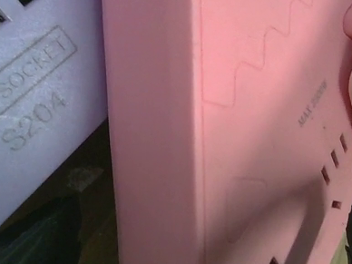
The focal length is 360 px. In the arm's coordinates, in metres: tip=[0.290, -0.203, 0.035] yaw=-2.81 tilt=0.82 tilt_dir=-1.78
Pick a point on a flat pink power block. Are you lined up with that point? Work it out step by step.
Flat pink power block: pixel (229, 78)
Going straight down, the gripper lands at: (212, 218)
Gap right in the picture ≈ -0.014 m (as if seen from straight overhead; perspective puts the point's pixel right of the landing spot)
Gap up in the picture ≈ 0.029 m
Picture right, in the arm's axes = (cos(yaw), sin(yaw)) = (cos(-2.81), sin(-2.81)) = (-0.946, -0.326)
Picture up, in the arm's axes = (-sin(yaw), cos(yaw)) = (0.326, -0.946)
Move = gap right × picture right + gap up × picture up = -0.014 × (-0.946, -0.326) + 0.029 × (0.326, -0.946) = (0.023, -0.023) m
New position = tip + move = (0.290, -0.203) + (0.023, -0.023) = (0.313, -0.226) m
Distance to move = √(0.023² + (-0.023)²) = 0.033 m
Lined up (within 0.02 m)? 0.033 ≥ 0.02, so no
